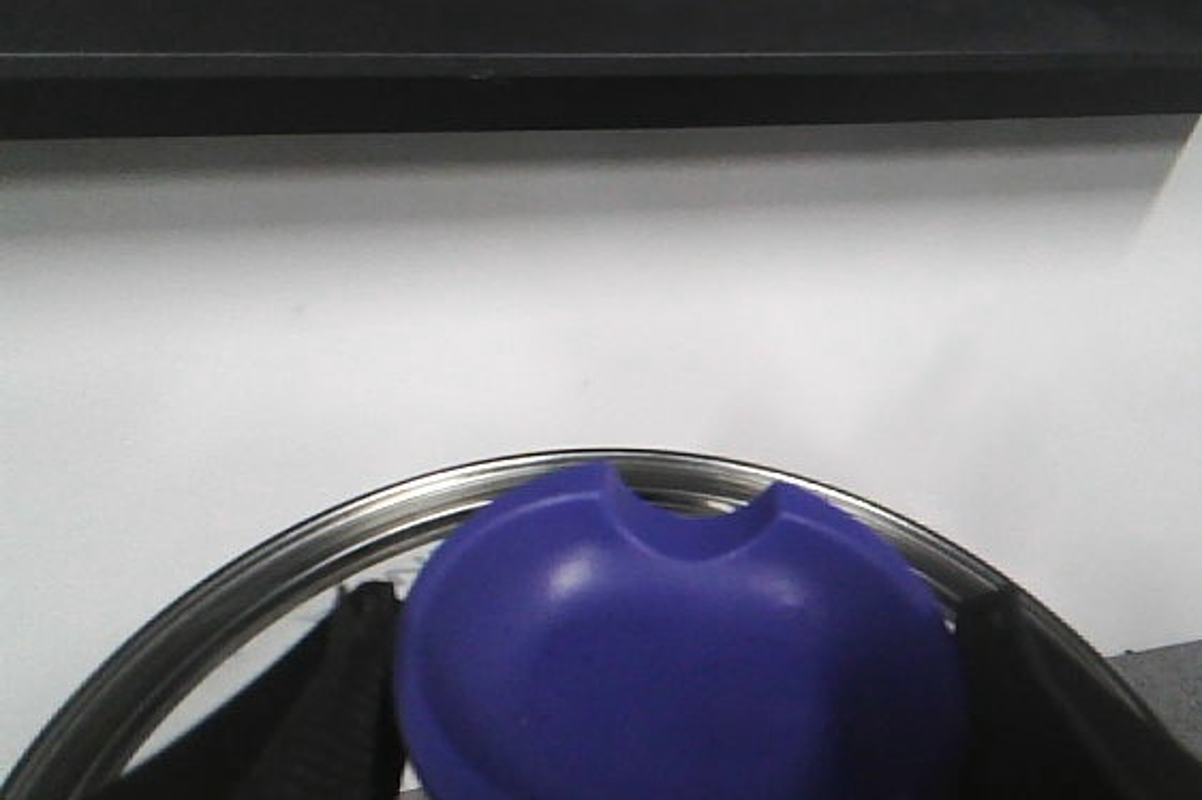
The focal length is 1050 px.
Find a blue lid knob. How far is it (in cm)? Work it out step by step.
Position in the image: (672, 715)
Edge pixels: (395, 668), (963, 729)
Apparent size = sqrt((963 - 395)^2 + (729 - 668)^2) = 571 px
Physical size: about 5.8 cm
Depth = focal length * physical size / apparent size = 1050 * 5.8 / 571 = 10.7 cm
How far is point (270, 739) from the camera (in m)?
0.084
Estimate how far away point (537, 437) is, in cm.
41.3
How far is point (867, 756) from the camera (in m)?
0.111
